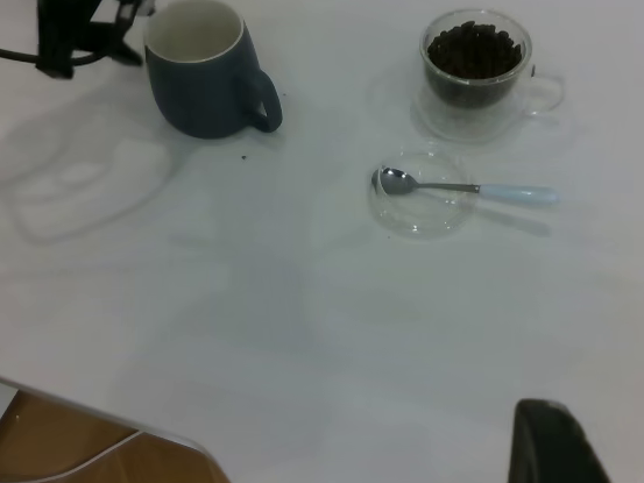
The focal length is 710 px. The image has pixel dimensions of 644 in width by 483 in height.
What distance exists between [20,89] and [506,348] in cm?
48.4

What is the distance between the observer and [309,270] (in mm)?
539

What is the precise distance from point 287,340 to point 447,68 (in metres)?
0.251

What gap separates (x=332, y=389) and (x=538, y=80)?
338 millimetres

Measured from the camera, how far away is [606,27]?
664 millimetres

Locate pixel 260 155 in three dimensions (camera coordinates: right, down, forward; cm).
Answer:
(-5.2, -7.3, 60.2)

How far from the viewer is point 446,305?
0.518 meters

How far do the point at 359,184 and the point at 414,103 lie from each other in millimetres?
101

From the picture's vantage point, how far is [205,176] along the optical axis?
1.945 feet

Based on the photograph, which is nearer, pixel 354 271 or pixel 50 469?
pixel 354 271

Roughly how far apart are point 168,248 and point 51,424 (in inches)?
38.33

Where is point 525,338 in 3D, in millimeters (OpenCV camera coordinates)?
(144, 69, 501)

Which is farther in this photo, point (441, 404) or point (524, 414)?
point (441, 404)

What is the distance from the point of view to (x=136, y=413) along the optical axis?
0.485 meters

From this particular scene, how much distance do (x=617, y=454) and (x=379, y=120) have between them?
1.063 feet

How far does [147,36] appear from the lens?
0.557 meters

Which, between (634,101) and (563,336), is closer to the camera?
(563,336)

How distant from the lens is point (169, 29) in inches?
22.23

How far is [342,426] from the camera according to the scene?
0.473 meters

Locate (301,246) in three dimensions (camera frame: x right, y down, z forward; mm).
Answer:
(-16, 4, 552)

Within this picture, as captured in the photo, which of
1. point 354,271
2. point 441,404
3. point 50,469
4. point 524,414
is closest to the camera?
point 524,414

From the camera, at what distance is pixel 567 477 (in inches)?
3.71

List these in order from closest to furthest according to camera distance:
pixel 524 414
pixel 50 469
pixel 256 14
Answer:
1. pixel 524 414
2. pixel 256 14
3. pixel 50 469
